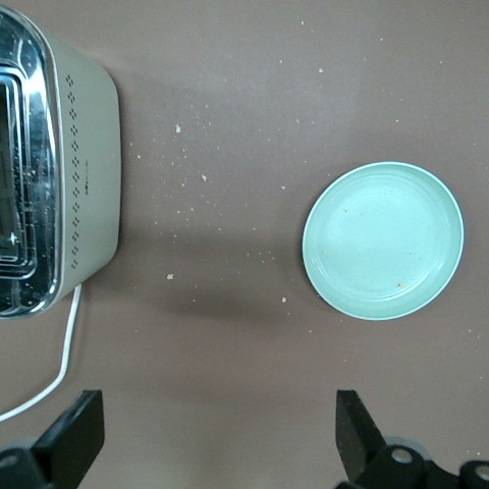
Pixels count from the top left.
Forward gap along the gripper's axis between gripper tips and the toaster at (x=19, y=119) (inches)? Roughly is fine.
Approximately 6 inches
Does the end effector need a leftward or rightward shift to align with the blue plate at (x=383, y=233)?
Right
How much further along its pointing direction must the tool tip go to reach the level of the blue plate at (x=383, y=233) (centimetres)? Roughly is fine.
Approximately 34 centimetres
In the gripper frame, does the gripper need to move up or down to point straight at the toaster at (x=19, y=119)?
Up
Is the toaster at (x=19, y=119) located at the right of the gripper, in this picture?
Nope
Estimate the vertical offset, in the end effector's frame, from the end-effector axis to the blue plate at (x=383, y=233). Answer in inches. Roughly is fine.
Up by 2 inches
